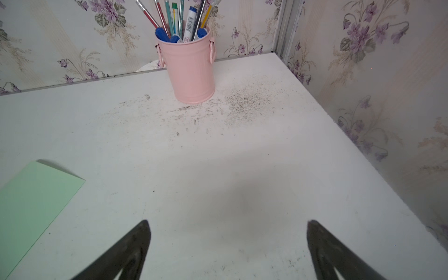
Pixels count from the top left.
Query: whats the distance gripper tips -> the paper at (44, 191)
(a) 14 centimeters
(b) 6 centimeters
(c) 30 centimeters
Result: (c) 30 centimeters
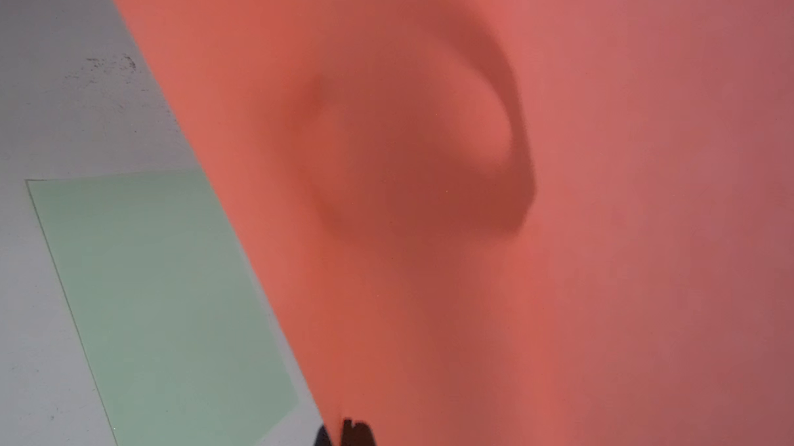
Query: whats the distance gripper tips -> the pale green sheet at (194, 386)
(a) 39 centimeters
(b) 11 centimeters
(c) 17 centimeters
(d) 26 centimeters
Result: (a) 39 centimeters
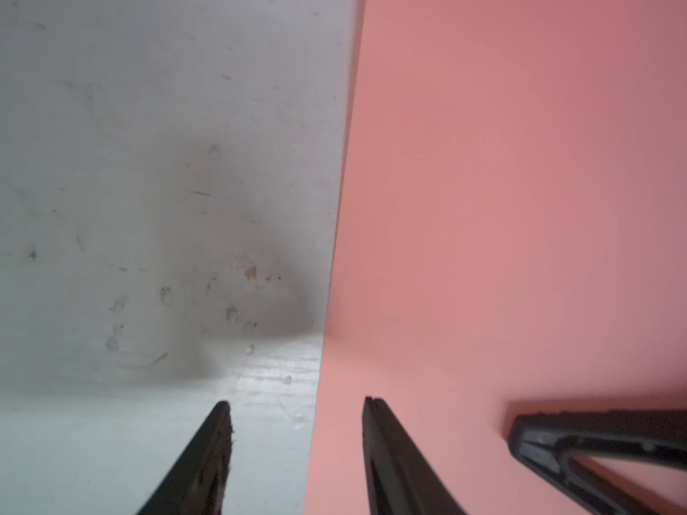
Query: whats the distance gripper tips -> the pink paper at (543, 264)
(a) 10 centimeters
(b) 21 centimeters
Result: (a) 10 centimeters
